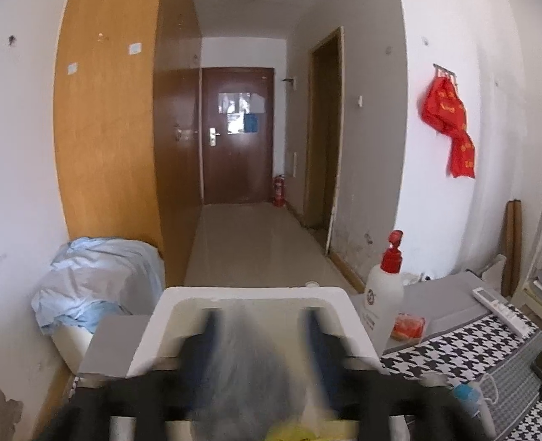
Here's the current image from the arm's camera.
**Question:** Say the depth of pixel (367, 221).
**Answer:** 166 centimeters

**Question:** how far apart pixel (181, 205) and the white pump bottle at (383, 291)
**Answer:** 184 centimeters

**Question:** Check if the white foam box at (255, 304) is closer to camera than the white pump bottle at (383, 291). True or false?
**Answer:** true

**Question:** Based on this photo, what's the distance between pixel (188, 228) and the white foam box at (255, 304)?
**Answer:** 210 centimeters

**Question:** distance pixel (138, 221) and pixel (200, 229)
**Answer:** 164 centimeters

